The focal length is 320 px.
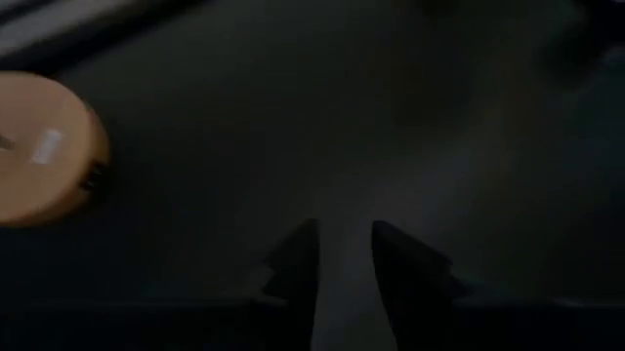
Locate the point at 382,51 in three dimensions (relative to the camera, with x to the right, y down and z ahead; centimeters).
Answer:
(8.5, -15.9, 39.3)

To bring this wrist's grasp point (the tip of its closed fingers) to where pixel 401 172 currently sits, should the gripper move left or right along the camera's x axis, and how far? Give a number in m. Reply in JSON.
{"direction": "right", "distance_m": 0.088}

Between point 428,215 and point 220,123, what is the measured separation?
0.246 metres

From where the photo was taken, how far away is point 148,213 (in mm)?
301

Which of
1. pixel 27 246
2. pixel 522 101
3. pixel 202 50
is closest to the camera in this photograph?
pixel 27 246

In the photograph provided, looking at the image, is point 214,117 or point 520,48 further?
point 520,48

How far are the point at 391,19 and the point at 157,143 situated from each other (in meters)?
0.324

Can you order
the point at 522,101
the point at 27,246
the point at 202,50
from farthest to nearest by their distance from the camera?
the point at 522,101
the point at 202,50
the point at 27,246

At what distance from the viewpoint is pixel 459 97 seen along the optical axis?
395 millimetres

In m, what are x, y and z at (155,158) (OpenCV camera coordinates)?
(-0.159, -0.020, 0.315)

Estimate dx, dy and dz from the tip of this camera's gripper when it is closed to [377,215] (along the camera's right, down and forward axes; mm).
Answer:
(57, 21, 227)

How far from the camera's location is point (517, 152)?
0.387 metres

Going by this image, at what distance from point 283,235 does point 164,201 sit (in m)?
0.120

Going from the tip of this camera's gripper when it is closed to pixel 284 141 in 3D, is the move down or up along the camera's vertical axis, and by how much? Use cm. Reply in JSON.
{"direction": "up", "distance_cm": 5.8}

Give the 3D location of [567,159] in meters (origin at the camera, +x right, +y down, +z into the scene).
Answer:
(0.322, -0.024, 0.397)

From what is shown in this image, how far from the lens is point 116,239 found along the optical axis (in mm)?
291

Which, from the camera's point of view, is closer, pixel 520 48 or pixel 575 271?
pixel 575 271

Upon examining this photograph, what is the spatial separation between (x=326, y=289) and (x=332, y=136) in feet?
0.527

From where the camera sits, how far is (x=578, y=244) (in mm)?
369

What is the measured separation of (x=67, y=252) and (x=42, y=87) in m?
0.151

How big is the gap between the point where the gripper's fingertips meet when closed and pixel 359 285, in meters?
0.226

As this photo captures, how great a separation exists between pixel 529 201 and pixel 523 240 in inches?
1.92

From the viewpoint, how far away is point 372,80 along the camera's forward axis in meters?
0.380

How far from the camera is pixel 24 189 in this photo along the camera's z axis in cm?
25.9

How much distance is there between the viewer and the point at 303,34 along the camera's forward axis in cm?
38.1

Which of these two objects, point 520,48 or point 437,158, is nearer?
point 437,158

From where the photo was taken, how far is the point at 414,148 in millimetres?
365
